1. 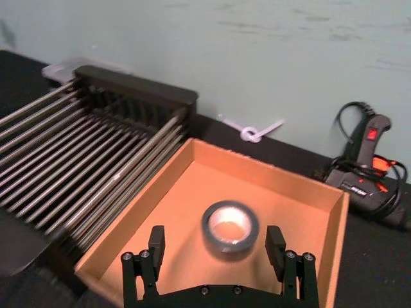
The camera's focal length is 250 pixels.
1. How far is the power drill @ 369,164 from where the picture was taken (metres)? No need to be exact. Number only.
0.28
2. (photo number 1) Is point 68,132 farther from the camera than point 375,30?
yes
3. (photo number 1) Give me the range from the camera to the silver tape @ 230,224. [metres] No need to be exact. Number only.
0.29
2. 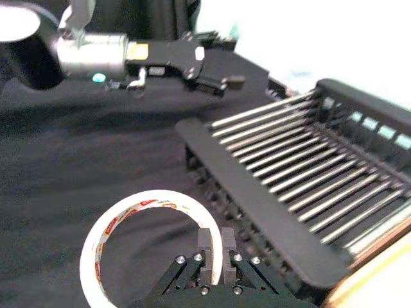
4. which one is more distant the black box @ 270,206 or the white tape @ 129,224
white tape
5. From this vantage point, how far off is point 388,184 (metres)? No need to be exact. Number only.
0.32
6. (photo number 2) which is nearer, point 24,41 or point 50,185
point 24,41
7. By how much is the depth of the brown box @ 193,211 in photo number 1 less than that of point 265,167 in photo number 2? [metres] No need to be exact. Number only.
0.06
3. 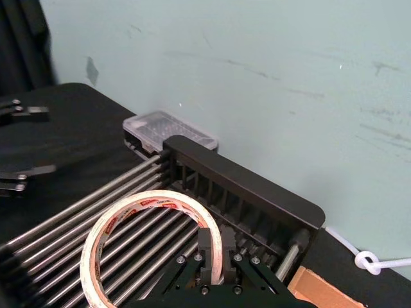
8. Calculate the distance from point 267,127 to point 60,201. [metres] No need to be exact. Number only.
0.31
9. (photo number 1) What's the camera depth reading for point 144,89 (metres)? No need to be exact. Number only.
0.34
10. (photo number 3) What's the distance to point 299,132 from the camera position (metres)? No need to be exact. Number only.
0.32
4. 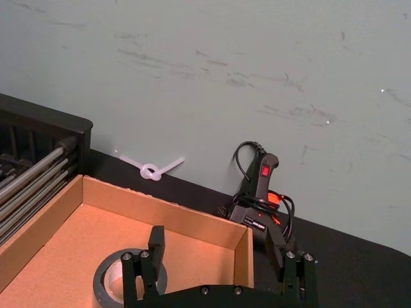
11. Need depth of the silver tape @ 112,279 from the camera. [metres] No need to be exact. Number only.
0.22
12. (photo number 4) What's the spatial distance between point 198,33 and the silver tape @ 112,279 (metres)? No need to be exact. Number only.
0.27
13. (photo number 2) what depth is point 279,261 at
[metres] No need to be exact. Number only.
0.23
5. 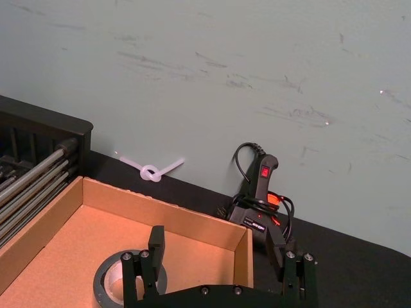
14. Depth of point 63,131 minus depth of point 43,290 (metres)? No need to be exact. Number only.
0.06
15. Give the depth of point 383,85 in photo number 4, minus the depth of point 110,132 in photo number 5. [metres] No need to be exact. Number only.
-0.10
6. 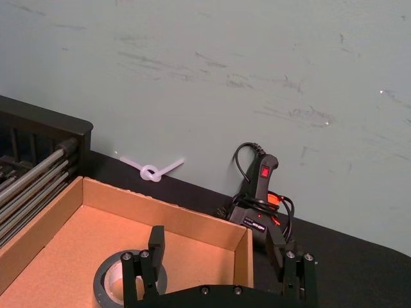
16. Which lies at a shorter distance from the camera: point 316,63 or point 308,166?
point 316,63
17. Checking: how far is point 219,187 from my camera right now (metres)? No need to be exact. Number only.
0.38
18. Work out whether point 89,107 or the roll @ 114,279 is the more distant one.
point 89,107
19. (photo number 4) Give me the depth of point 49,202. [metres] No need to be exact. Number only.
0.24
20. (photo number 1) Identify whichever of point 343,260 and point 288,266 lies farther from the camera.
point 343,260
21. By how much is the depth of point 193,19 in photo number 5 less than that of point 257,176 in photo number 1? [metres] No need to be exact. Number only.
0.04
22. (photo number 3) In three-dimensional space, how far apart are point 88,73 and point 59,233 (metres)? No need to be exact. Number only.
0.55
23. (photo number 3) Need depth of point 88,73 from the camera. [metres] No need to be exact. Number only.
0.68
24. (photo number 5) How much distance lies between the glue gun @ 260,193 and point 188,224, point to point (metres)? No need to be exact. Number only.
0.09
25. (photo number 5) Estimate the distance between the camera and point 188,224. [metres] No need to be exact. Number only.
0.29
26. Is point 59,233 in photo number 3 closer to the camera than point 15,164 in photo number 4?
yes
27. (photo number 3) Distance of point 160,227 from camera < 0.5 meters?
yes
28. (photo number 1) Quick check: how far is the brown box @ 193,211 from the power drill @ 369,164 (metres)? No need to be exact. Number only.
0.20
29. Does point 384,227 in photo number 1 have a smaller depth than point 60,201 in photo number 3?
yes
